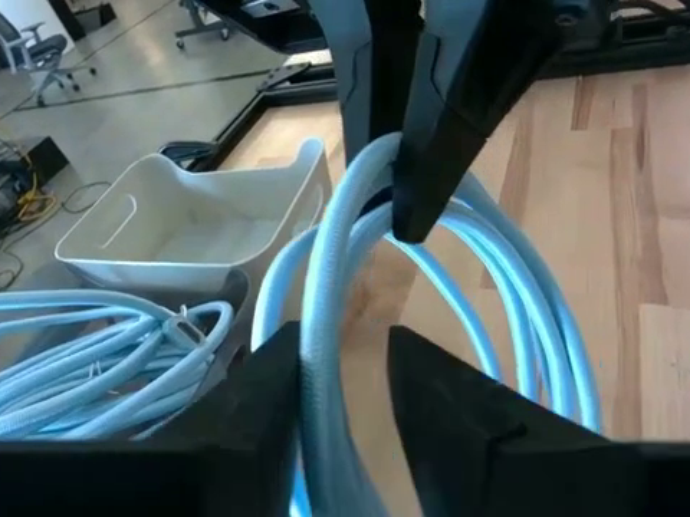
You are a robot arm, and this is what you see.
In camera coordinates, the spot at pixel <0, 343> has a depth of 0.310 m.
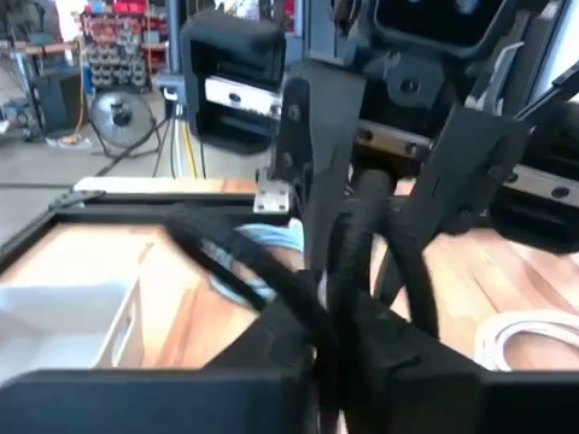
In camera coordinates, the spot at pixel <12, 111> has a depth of 3.586 m.
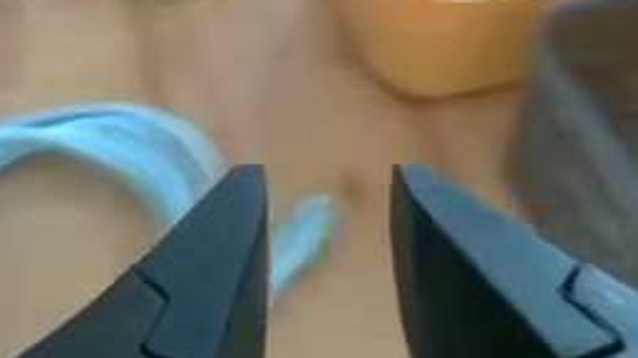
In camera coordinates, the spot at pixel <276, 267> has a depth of 0.307 m.
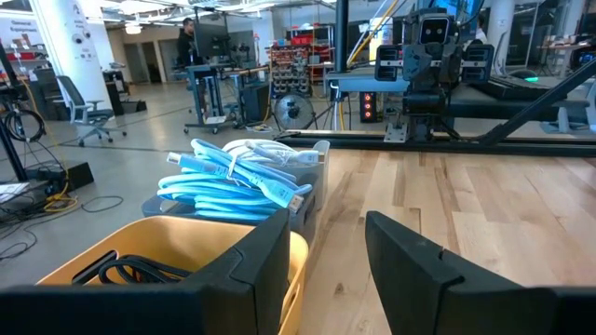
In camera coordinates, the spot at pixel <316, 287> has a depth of 0.331 m.
